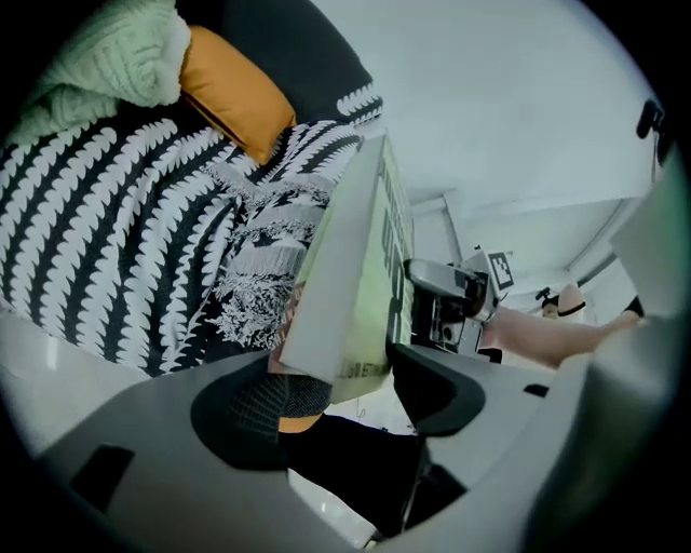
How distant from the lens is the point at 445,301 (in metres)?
0.19

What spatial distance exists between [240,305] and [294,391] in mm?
90

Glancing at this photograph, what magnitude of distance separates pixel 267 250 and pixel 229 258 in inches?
3.64

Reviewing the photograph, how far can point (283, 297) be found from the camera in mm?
130

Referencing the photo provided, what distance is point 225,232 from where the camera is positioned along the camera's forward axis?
0.21 m

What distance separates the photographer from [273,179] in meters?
0.24

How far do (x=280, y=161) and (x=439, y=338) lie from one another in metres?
0.47

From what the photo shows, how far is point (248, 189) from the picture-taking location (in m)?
0.25

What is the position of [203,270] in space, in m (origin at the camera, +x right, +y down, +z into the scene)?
(-0.186, -0.001, 0.176)

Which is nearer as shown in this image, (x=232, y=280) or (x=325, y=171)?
(x=232, y=280)

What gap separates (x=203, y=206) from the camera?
0.19 metres

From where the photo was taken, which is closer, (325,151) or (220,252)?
(220,252)

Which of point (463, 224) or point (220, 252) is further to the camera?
point (463, 224)

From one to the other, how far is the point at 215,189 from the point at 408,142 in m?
0.54

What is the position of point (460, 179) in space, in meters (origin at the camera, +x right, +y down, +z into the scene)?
(0.445, -0.351, 0.498)

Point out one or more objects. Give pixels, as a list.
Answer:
- book [355,270]

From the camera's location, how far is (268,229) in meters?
0.17

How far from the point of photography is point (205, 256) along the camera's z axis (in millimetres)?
183
